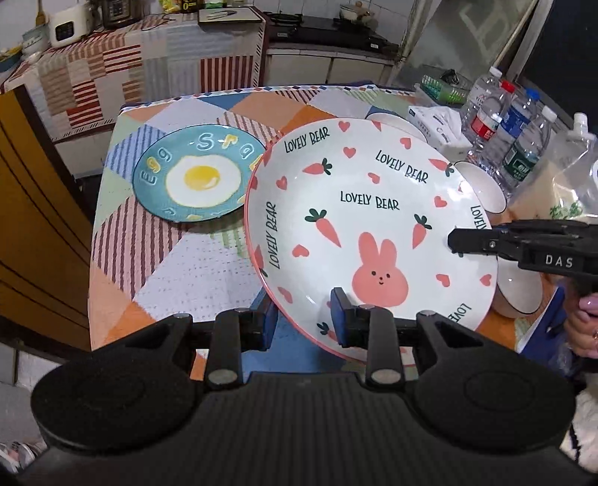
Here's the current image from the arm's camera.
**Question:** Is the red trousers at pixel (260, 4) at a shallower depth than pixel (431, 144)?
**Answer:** I don't see the red trousers anywhere in the frame.

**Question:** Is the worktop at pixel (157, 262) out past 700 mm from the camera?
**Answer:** no

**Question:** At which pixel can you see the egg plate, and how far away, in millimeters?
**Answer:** (187, 176), 370 mm

